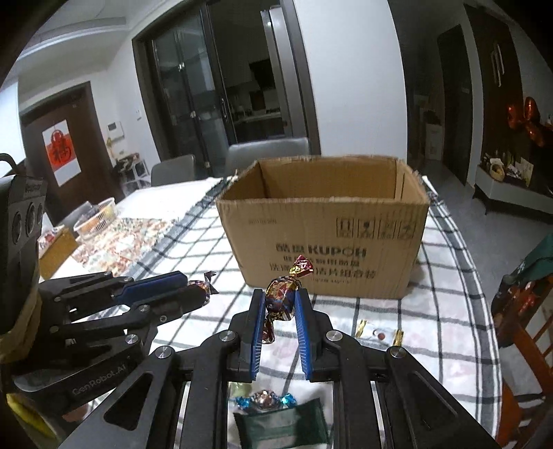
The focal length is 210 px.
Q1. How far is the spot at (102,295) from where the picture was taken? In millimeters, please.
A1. The camera is 113 mm from the spot at (102,295).

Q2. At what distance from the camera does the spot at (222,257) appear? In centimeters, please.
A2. About 39.9 cm from the camera.

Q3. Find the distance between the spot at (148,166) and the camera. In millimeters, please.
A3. 1919 mm, roughly.

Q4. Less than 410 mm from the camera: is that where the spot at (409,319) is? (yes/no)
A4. yes

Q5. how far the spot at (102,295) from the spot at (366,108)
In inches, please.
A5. That's roughly 56.2 in.

